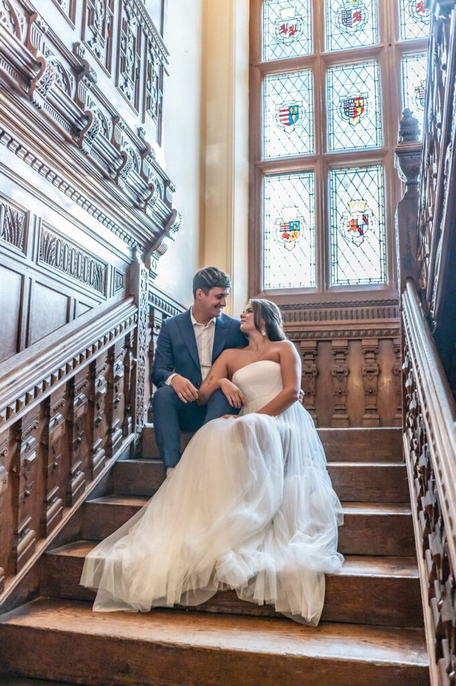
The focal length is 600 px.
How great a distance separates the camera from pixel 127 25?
11.8 feet

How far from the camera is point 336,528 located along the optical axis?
2377mm

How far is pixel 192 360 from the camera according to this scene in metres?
3.30

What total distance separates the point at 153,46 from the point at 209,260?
68.0 inches

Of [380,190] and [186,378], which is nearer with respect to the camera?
[186,378]

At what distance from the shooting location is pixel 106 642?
6.43 ft

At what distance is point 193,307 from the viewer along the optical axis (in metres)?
3.44

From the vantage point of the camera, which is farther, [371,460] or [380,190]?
[380,190]

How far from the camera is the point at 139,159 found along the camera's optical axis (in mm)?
3496

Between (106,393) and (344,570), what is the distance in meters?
1.59

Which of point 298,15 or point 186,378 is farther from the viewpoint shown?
point 298,15

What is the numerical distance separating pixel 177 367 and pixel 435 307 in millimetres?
1488

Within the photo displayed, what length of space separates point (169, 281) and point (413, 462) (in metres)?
2.41

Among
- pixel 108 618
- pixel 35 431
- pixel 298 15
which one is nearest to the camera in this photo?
pixel 108 618

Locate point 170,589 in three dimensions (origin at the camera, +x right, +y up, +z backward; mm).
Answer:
(-202, -864, -2104)

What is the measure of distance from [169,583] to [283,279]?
3507mm

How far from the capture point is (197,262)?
16.6 feet

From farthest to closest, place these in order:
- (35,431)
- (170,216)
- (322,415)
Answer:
(322,415), (170,216), (35,431)

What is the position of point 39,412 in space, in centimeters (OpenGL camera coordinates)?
(-79, -29, -252)

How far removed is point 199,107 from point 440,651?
15.4ft

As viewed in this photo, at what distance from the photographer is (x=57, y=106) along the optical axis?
257 cm

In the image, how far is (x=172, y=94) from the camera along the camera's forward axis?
456 centimetres

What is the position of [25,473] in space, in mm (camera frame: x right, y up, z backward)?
(-810, -523, -2398)
